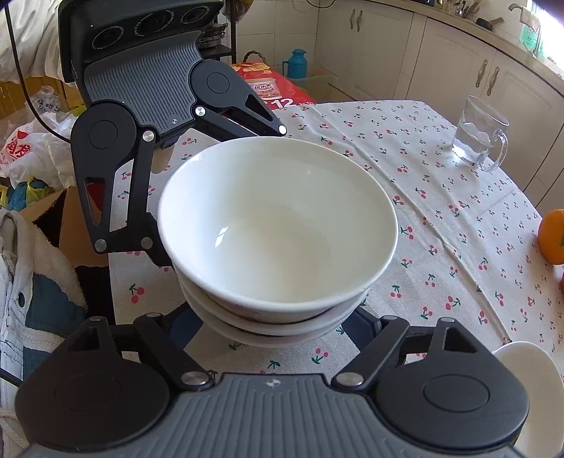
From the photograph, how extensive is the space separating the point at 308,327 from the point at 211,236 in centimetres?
6.9

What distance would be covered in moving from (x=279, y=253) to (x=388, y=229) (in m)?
0.058

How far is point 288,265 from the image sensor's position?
0.134m

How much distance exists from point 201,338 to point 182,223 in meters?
0.092

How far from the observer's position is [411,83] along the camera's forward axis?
0.998 metres

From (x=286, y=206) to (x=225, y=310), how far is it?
0.255ft

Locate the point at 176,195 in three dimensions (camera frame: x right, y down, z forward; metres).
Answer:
(-0.043, -0.020, 0.109)

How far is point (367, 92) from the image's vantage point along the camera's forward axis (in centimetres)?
129.9

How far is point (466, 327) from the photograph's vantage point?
0.174 meters

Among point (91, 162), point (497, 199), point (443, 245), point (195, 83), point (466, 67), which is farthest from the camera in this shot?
point (466, 67)

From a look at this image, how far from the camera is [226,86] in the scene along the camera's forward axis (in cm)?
15.9

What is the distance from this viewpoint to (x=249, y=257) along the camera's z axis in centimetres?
13.4

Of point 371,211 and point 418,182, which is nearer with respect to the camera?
point 371,211

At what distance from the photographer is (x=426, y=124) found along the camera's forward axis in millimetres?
374

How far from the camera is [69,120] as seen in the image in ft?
1.839

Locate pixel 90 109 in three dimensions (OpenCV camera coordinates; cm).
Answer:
(-10.6, -7.7, 10.9)

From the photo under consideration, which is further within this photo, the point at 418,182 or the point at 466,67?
the point at 466,67
